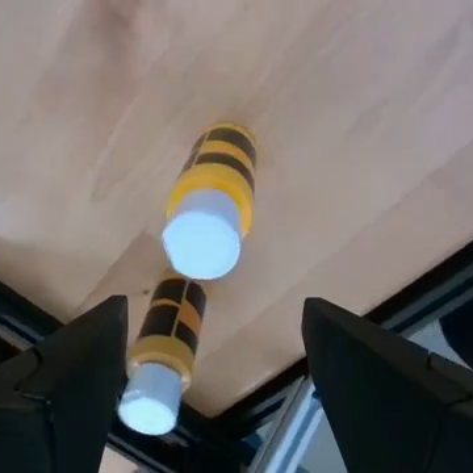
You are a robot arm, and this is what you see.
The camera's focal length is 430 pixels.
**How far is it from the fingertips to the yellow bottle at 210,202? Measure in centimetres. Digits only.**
4.9

